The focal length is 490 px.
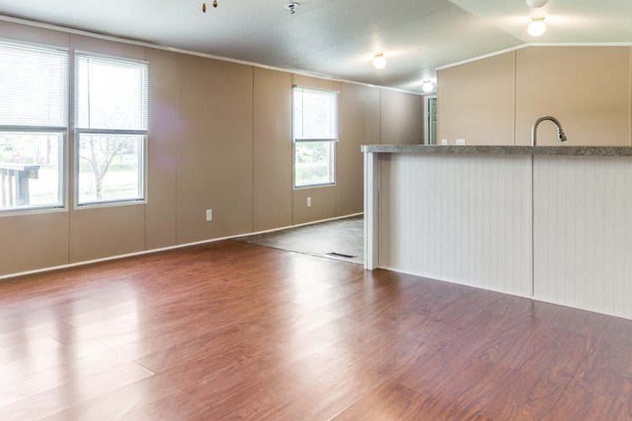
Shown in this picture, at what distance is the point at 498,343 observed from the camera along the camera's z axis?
3026 millimetres

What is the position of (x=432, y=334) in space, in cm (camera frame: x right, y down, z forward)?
(61, 67, 310)

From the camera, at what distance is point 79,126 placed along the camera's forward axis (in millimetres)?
4094

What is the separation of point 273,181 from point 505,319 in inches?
142

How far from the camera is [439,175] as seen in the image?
4126mm

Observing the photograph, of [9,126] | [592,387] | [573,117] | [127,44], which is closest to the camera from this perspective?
[592,387]

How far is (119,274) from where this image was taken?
407 centimetres

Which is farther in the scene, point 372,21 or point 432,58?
point 432,58

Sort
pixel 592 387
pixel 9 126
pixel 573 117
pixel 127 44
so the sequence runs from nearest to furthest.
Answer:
pixel 592 387, pixel 9 126, pixel 127 44, pixel 573 117

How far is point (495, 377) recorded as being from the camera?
2605mm

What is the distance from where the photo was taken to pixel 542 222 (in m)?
3.76

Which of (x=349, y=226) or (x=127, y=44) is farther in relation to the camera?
(x=349, y=226)

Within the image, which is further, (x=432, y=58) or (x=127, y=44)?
(x=432, y=58)

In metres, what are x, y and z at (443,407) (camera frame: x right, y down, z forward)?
(0.48, 0.79, 2.29)

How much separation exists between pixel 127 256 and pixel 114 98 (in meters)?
1.57

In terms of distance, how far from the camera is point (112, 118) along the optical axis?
4.38m

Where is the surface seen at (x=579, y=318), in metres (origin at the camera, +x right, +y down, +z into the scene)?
(1.56, 0.62, 3.52)

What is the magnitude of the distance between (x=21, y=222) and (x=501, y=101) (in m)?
6.09

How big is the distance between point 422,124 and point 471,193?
5.81 meters

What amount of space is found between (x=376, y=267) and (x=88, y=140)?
2861mm

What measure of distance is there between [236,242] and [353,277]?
1890mm

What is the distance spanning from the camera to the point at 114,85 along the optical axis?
4362mm

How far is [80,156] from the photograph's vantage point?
164 inches
